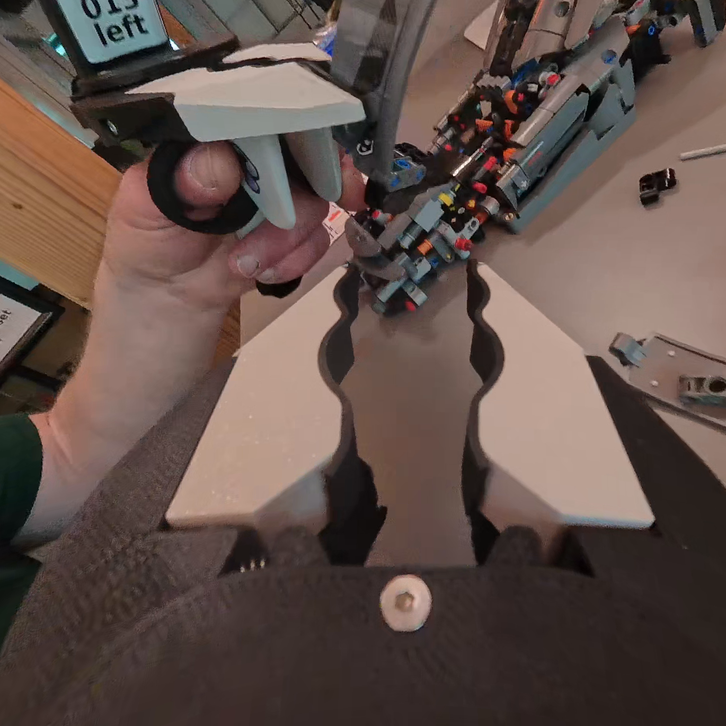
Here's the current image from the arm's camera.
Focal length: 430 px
quick check: point (38, 77) or point (395, 359) closer to cam? Tell me briefly.

Of point (38, 77) and point (395, 359), the one in front from the camera's view is point (395, 359).

distance camera point (612, 291)
Tell me briefly.

The range from the camera to point (612, 291) is 0.182 m.

Identify the one closer to the camera: point (540, 114) or point (83, 432). Tell me briefly.

Weighing point (540, 114) against point (83, 432) for camera distance, the nearer is point (540, 114).

what's the real distance point (38, 77) to point (612, 291)
Tell me briefly.

In the real scene, point (38, 77) and point (612, 291) are separated by 5.671 m, point to point.

From the camera's viewpoint, is point (396, 637) closer in than point (271, 282)?

Yes

Determine the distance from point (395, 359) to point (83, 432). Tell me briefly.

The actual distance between point (395, 359) and point (83, 432) is close to 0.236 m.

